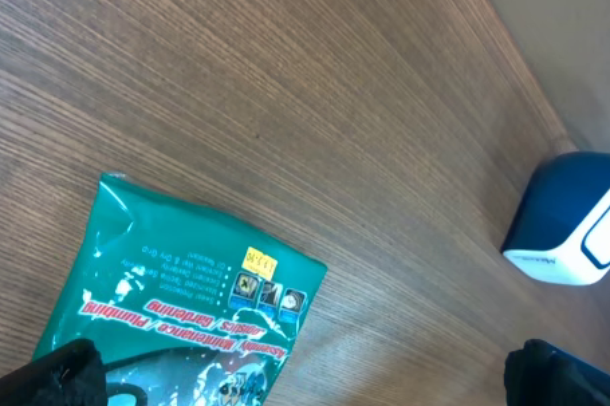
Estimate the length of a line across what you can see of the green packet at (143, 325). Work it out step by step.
Actual size ≈ 12.6 cm
Opposite edges: (61, 294), (276, 376)
Size in pixels = √((276 − 61)² + (376 − 294)²) = 230 px
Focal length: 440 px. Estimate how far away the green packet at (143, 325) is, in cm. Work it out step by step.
Distance from the camera = focal length × actual size ÷ size in pixels = 440 × 12.6 ÷ 230 = 24.1 cm
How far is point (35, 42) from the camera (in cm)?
18.3
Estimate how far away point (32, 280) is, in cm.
19.5
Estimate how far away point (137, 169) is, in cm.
21.4
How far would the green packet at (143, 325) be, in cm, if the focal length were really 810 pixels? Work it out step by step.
Distance from the camera = focal length × actual size ÷ size in pixels = 810 × 12.6 ÷ 230 = 44.4 cm
